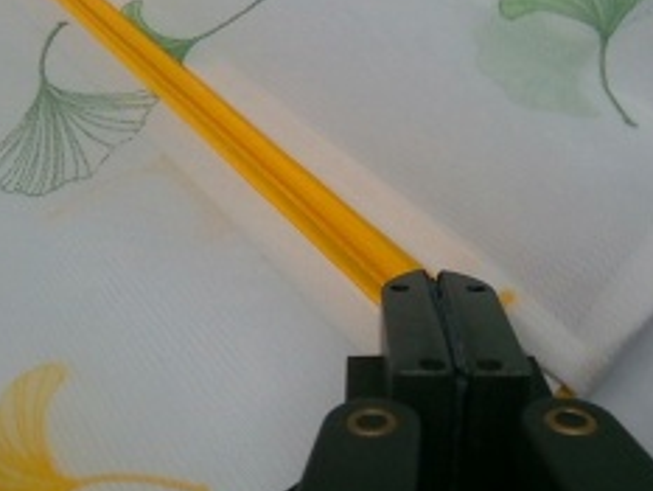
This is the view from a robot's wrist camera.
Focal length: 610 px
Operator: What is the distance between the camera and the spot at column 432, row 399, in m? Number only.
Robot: 0.071
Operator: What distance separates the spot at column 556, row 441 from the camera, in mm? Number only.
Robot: 60
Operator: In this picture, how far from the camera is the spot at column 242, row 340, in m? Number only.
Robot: 0.130
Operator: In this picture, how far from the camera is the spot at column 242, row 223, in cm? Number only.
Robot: 15.4
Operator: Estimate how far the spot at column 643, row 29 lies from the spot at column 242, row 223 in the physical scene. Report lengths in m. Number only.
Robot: 0.110
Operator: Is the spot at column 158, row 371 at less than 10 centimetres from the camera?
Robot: no
